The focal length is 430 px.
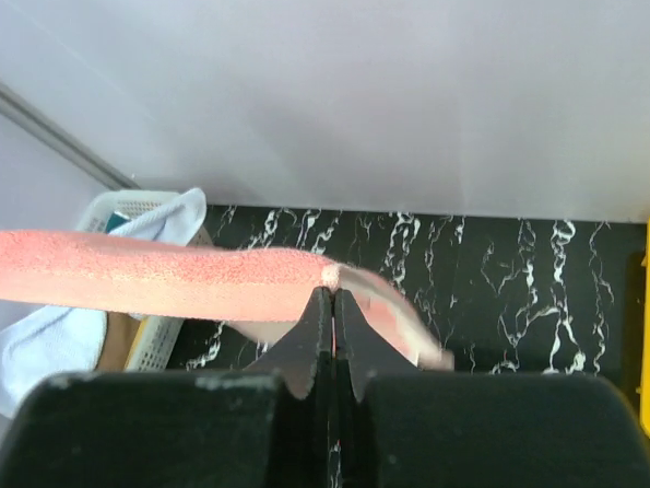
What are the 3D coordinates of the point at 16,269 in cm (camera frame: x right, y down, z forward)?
(-13.5, 1.1, 19.0)

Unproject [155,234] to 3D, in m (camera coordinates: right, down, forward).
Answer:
(-0.259, -0.014, 0.662)

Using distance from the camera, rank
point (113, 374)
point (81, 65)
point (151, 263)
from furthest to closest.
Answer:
point (81, 65) → point (151, 263) → point (113, 374)

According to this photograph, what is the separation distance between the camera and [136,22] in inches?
16.98

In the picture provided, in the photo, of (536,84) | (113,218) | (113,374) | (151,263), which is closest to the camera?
(113,374)

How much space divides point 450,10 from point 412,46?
0.156ft

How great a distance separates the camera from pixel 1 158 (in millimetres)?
657

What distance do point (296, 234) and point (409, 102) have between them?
33.5 centimetres

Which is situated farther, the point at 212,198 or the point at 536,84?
the point at 212,198

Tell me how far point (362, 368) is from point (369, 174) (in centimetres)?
52.1

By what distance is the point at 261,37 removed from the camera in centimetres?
40.6

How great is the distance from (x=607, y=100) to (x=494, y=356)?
307 mm

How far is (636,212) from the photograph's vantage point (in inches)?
19.74

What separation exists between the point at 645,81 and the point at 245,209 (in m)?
0.61

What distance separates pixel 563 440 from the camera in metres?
0.03

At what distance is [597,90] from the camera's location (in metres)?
0.36

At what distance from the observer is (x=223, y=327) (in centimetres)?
68.6

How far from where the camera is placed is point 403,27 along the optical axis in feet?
1.16

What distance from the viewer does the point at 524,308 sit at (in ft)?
1.73

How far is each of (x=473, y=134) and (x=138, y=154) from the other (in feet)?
1.77

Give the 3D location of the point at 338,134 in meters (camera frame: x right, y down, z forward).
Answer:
(0.016, -0.133, 0.517)

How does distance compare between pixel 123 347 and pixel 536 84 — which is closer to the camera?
pixel 536 84
